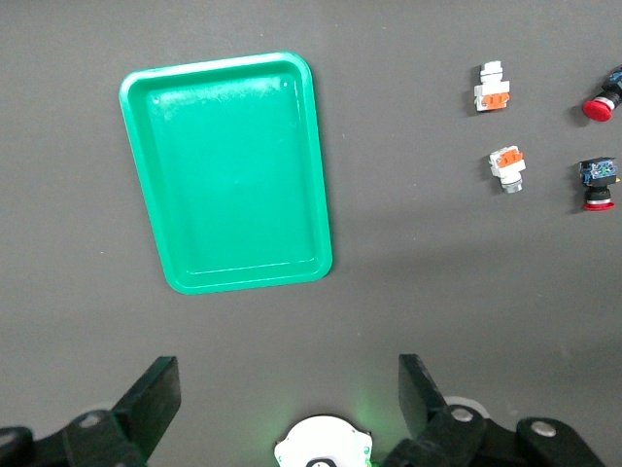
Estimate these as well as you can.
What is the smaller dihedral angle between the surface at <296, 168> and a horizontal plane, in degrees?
About 1 deg.
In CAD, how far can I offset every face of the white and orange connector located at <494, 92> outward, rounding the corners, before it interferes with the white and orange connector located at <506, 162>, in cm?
About 5.7 cm.
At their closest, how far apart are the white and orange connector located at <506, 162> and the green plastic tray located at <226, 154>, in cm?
About 24.6 cm.
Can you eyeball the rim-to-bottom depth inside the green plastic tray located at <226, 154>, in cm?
About 2.8 cm.
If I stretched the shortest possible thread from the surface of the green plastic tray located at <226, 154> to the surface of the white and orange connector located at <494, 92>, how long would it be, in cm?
About 22.5 cm.
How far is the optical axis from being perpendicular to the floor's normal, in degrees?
About 73 deg.
